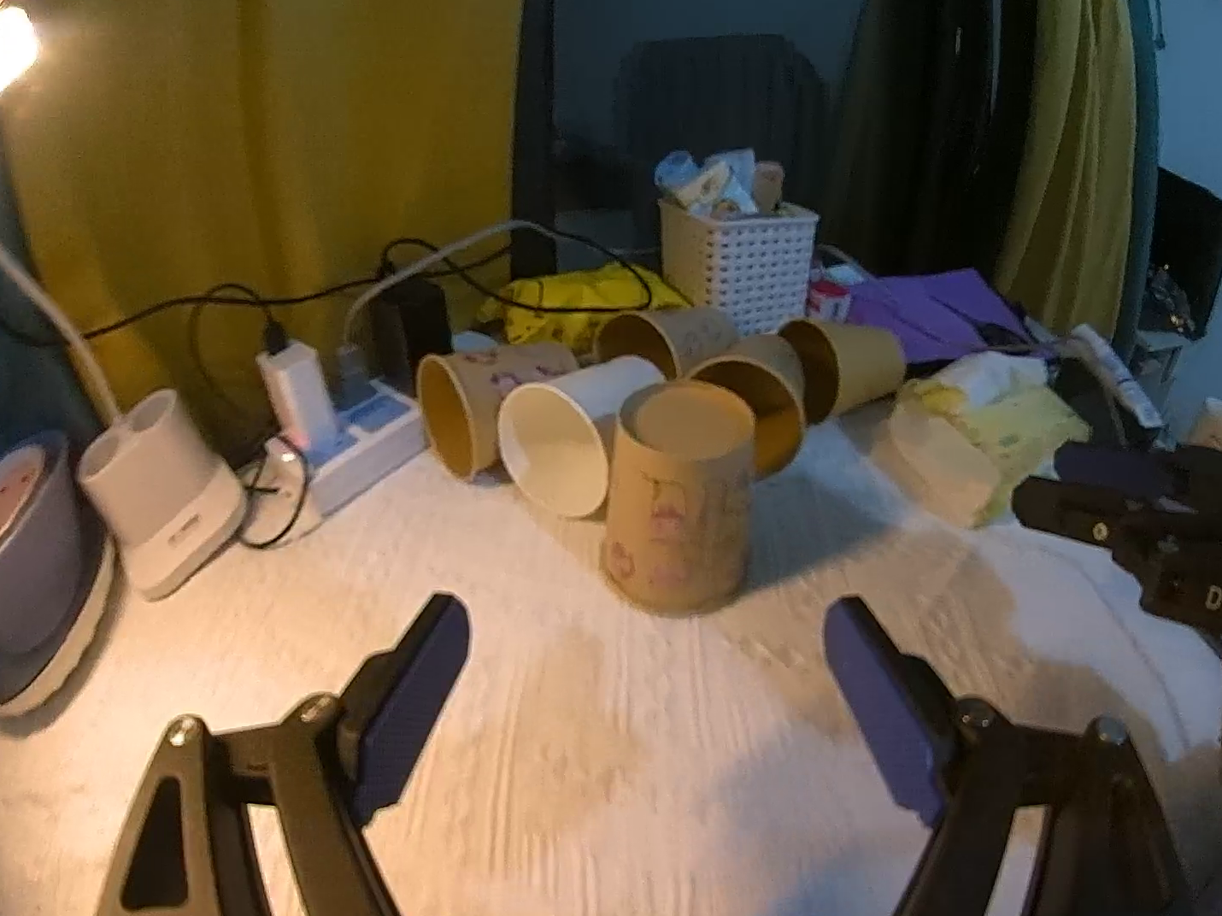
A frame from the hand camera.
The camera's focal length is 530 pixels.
In real life, the brown paper cup at pixel (677, 544) is about 10 cm long.
As for the brown paper cup at pixel (677, 544) and the white textured cloth, the farther away is the brown paper cup.
The span of the brown paper cup at pixel (677, 544) from edge to edge is 6 cm.
